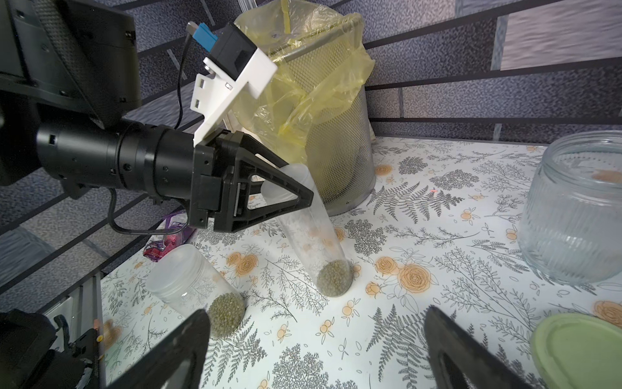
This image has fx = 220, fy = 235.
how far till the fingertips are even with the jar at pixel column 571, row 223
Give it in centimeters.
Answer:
About 10.5cm.
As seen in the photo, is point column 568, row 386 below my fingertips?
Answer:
Yes.
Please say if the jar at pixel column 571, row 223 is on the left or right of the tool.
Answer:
Right.
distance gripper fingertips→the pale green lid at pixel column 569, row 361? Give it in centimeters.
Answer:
About 25.8cm.
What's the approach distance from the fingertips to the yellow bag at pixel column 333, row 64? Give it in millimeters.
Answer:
About 258mm.
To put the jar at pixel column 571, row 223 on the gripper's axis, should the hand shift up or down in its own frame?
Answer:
Down.
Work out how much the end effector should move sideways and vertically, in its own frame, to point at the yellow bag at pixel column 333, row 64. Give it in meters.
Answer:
Right: 0.023m, up: 0.105m.
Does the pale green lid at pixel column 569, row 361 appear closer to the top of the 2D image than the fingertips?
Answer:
No.
